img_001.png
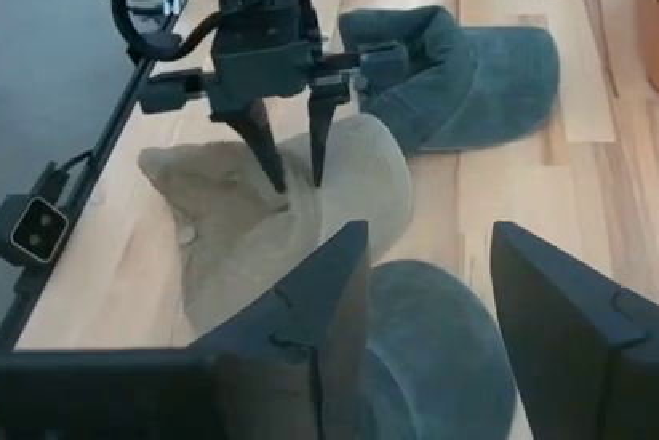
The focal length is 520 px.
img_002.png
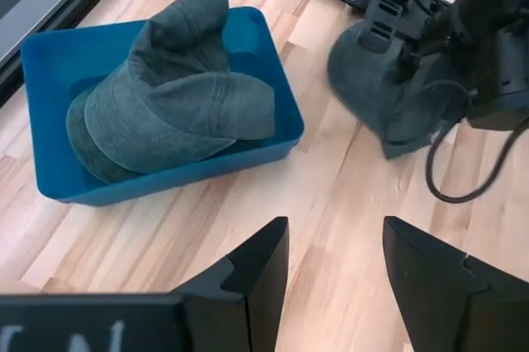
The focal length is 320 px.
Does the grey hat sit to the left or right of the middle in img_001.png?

right

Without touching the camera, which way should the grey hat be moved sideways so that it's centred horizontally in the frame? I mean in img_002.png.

right

